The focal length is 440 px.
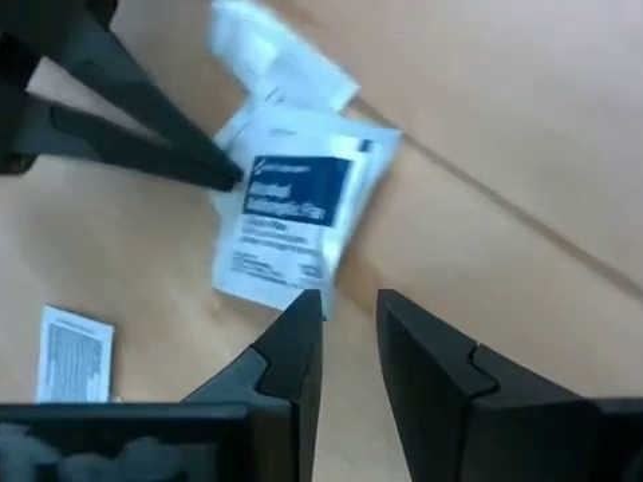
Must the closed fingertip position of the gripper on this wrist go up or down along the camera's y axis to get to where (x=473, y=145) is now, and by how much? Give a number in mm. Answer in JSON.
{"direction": "up", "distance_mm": 42}

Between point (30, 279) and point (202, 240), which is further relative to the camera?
point (30, 279)

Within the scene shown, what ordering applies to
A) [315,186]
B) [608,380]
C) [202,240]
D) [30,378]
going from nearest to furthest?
[608,380] < [315,186] < [202,240] < [30,378]

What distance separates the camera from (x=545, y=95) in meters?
0.103

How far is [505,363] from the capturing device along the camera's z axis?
0.072 m

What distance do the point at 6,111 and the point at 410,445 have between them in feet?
0.415

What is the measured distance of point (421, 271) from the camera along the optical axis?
0.114 metres

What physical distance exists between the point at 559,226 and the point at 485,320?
0.028 meters

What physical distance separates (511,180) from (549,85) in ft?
0.078

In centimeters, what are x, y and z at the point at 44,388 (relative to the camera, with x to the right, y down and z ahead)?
(-11.6, 6.2, 18.0)

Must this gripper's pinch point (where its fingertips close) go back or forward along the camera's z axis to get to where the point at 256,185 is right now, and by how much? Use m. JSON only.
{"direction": "forward", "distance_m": 0.026}

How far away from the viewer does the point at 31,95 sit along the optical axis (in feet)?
0.371

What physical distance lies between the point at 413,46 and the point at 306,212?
54 mm

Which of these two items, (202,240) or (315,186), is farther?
(202,240)

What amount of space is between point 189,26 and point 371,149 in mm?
85

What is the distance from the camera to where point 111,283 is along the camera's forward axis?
165 millimetres

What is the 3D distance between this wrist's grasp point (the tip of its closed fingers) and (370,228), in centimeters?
2.5

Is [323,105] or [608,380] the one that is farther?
[323,105]

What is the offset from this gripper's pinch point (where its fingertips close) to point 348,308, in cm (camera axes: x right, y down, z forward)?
(-0.2, 0.1, 1.3)

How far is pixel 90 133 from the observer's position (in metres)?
0.119

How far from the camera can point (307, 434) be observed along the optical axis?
74mm

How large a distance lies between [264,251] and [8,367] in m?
0.146

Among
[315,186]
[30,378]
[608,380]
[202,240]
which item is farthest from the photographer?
[30,378]

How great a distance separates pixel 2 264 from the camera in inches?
7.75

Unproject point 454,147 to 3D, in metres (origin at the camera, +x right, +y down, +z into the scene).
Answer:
(0.034, -0.024, 0.112)

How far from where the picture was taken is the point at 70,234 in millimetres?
177

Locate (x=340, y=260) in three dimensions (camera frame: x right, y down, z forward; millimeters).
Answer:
(5, 5, 124)
